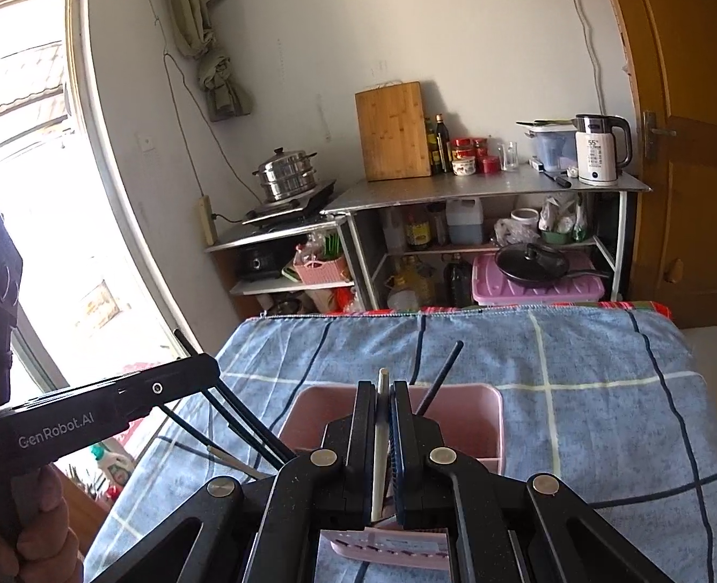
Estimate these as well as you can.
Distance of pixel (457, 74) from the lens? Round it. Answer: 117 cm
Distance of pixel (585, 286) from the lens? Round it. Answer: 104 cm
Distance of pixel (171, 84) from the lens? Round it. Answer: 115 cm
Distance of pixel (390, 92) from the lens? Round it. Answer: 128 cm
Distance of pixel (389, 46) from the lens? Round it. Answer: 119 cm
